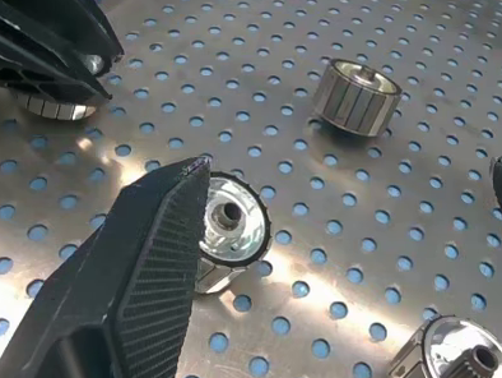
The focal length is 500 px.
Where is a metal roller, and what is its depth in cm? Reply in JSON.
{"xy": [357, 97], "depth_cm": 22.4}
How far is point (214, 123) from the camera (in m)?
0.237
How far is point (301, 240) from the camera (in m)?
0.202
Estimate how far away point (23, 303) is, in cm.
16.3
